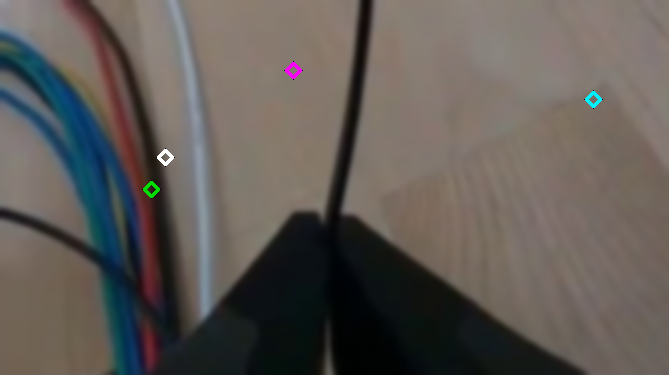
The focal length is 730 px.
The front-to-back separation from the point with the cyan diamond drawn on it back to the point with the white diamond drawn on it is 4 centimetres.
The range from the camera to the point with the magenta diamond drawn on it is 14 centimetres.
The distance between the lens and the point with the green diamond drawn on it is 15 centimetres.
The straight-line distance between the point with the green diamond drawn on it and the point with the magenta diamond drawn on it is 4 centimetres.
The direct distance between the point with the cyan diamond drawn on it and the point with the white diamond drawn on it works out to 9 centimetres.
